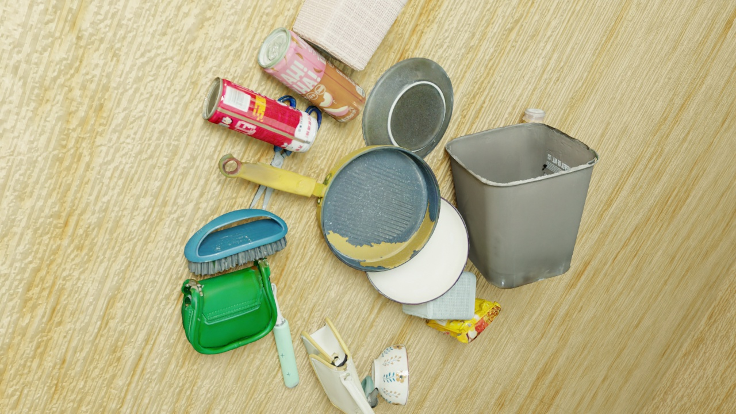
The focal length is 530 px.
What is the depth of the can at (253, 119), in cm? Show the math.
Opposite edges: (205, 97), (315, 137)
True size across the view ≈ 14.4 cm
Apparent size = √((315 - 205)² + (137 - 97)²) = 117 px
Depth = focal length · true size / apparent size = 530 · 14.4 / 117 = 65.2 cm
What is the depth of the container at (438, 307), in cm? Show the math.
Opposite edges: (402, 305), (475, 304)
True size across the view ≈ 13.5 cm
Apparent size = √((475 - 402)² + (305 - 304)²) = 73 px
Depth = focal length · true size / apparent size = 530 · 13.5 / 73 = 98.0 cm
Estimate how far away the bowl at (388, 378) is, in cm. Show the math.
Opposite edges: (393, 344), (393, 404)
True size across the view ≈ 11.4 cm
Apparent size = 404 - 344 = 60 px
Depth = focal length · true size / apparent size = 530 · 11.4 / 60 = 100.7 cm
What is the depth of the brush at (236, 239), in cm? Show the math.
Opposite edges: (184, 255), (286, 223)
True size across the view ≈ 14.3 cm
Apparent size = √((286 - 184)² + (255 - 223)²) = 107 px
Depth = focal length · true size / apparent size = 530 · 14.3 / 107 = 70.8 cm
